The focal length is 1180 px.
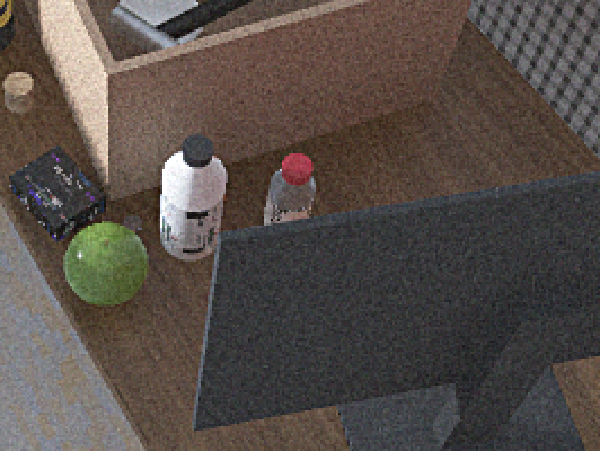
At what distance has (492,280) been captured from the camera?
90.2cm

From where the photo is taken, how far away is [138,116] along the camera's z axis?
113.9 cm

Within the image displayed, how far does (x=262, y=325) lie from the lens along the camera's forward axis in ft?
2.85

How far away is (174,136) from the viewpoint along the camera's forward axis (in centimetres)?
119.8

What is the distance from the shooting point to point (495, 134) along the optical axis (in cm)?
135.9

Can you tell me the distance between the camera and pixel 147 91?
111.0cm

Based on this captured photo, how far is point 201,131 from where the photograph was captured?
121.3cm

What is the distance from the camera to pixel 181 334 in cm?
118.2

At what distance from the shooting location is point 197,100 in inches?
45.69
